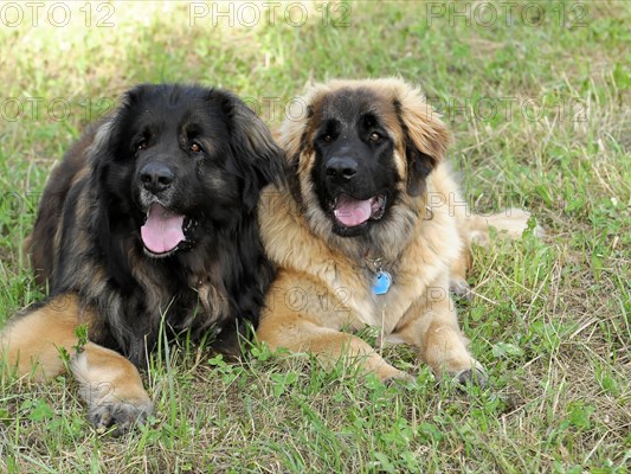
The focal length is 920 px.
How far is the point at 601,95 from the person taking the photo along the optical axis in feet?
22.8

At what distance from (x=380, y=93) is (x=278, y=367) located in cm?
157

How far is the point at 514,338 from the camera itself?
4730mm

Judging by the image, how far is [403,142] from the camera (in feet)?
16.1

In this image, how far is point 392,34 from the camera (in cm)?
806

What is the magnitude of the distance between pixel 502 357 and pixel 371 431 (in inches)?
40.0

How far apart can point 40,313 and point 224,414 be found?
3.61 ft

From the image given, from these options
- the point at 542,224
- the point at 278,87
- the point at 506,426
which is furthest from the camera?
the point at 278,87

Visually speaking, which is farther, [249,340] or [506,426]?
[249,340]

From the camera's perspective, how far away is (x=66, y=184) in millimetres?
5200

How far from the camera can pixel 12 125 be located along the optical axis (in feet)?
24.2

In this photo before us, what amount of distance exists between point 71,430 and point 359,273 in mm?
1765

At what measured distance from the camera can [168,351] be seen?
4.36m

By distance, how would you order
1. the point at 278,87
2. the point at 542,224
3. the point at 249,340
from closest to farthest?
the point at 249,340 < the point at 542,224 < the point at 278,87

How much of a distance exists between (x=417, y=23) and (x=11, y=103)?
355cm

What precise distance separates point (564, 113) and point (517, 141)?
1.78 feet

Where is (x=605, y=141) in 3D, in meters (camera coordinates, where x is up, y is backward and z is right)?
(0.68, -6.57, 2.06)

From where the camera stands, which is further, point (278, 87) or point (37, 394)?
point (278, 87)

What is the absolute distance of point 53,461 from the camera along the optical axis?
3.79 m

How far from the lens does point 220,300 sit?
462cm

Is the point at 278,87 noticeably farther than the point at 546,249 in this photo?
Yes

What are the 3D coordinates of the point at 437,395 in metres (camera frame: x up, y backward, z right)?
(-0.72, -4.18, 0.55)

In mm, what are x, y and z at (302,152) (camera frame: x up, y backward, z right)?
(456, -4960, -70)
